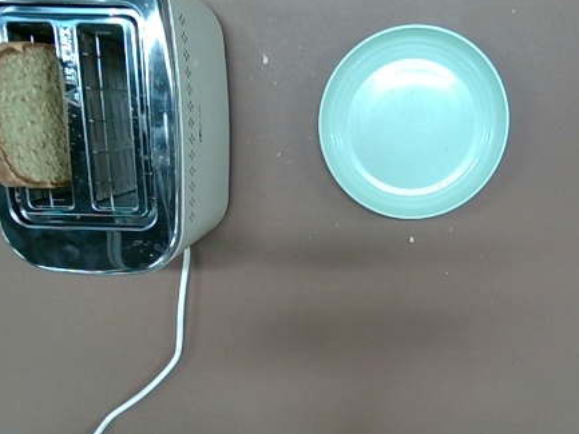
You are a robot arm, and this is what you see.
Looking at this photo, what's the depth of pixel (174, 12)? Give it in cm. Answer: The camera is 41.8 cm from pixel (174, 12).
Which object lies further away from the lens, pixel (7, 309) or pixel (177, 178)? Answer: Pixel (7, 309) is farther.
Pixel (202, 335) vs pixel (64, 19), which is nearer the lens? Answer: Pixel (64, 19), I think.
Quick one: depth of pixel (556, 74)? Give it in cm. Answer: Maybe 53.6 cm.
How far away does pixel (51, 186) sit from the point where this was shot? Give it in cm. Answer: It's 43.2 cm away.
